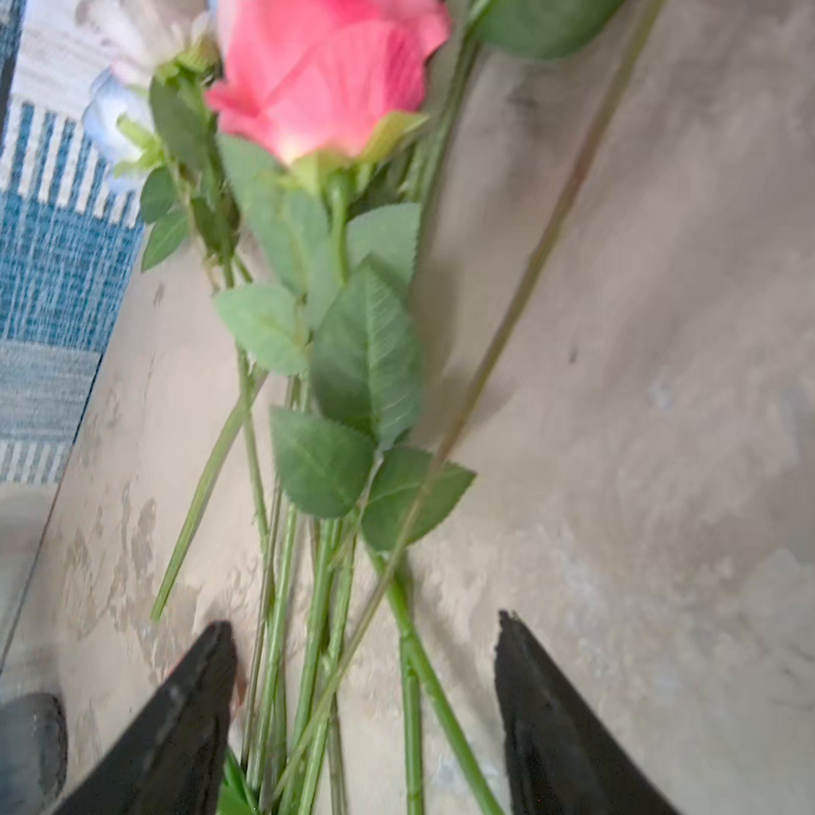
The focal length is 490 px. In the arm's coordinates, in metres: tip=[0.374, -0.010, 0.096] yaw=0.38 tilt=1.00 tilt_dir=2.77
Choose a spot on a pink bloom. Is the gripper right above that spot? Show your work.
Pink bloom: at (331, 22)
Where the gripper would land: (557, 580)
Offset right in the image ≈ -0.016 m
Offset up in the image ≈ 0.143 m
Image right, in the arm's axes = (cos(yaw), sin(yaw)) = (cos(0.38), sin(0.38)) = (0.929, 0.371)
Image up, in the arm's axes = (-sin(yaw), cos(yaw)) = (-0.371, 0.929)
Move = offset right * image right + offset up * image up = -0.016 * (0.929, 0.371) + 0.143 * (-0.371, 0.929) = (-0.068, 0.127) m
New position = tip + move = (0.374, -0.010) + (-0.068, 0.127) = (0.306, 0.117) m
Distance to move = sqrt((-0.068)^2 + 0.127^2) = 0.144 m
Lined up (within 0.02 m)? 0.144 >= 0.02, so no
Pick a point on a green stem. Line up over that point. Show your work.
Green stem: at (221, 449)
Where the gripper would land: (557, 580)
Offset right in the image ≈ -0.208 m
Offset up in the image ≈ 0.039 m
Image right, in the arm's axes = (cos(yaw), sin(yaw)) = (cos(0.38), sin(0.38)) = (0.929, 0.371)
Image up, in the arm's axes = (-sin(yaw), cos(yaw)) = (-0.371, 0.929)
Move = offset right * image right + offset up * image up = -0.208 * (0.929, 0.371) + 0.039 * (-0.371, 0.929) = (-0.208, -0.041) m
New position = tip + move = (0.374, -0.010) + (-0.208, -0.041) = (0.166, -0.051) m
Distance to move = sqrt((-0.208)^2 + (-0.041)^2) = 0.212 m
Lined up before the move (within 0.02 m)? 0.212 >= 0.02, so no
